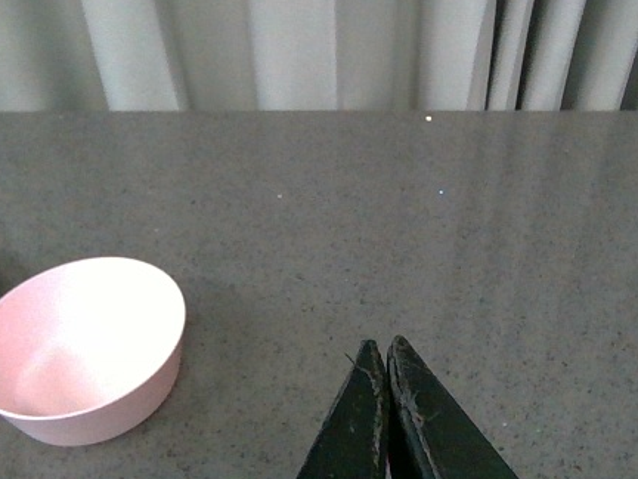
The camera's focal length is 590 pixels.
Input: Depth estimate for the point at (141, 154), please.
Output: 0.592 metres
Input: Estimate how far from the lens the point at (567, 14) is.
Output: 0.560 metres
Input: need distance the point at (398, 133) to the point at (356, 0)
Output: 0.141 metres
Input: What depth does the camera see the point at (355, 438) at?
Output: 0.075 metres
